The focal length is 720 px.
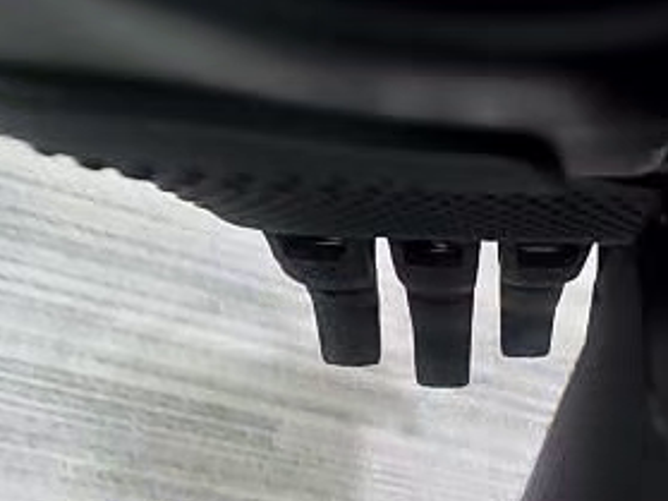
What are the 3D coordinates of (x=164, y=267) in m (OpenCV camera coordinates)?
(-0.131, 0.017, 0.643)

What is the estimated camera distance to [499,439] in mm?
599

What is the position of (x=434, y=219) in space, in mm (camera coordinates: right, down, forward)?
(11, -4, 82)

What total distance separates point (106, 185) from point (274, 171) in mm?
617

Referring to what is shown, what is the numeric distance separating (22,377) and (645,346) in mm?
604

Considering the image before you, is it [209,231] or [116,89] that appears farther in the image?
[209,231]

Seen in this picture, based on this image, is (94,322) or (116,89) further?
(94,322)

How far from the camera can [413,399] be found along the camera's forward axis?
2.004ft

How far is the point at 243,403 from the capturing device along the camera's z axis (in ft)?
1.979

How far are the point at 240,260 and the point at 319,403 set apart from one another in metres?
0.137

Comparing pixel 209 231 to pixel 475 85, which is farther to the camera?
pixel 209 231

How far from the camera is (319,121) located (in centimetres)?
6.5

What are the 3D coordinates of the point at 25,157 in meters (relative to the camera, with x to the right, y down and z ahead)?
(-0.231, -0.066, 0.672)

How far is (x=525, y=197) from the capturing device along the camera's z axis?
0.072 m

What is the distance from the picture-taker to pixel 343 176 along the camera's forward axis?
7.4 cm

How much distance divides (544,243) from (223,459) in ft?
1.764

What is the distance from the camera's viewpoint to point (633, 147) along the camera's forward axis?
6.1cm

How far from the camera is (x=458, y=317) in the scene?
181 mm

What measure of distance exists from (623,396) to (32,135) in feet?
0.186

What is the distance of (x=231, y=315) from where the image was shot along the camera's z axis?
631 millimetres
